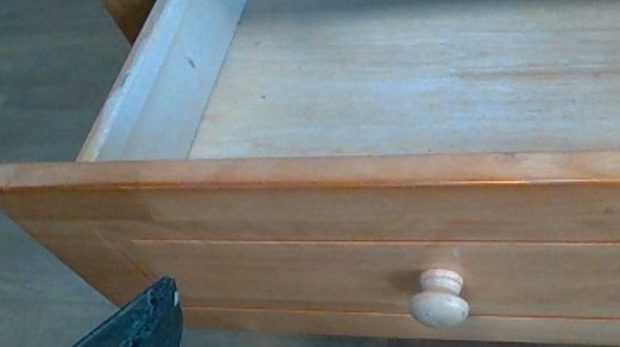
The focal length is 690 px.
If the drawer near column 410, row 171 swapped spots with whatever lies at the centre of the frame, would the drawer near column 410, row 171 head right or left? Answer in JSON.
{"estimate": "left"}

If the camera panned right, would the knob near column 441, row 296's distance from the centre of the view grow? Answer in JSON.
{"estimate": "no"}

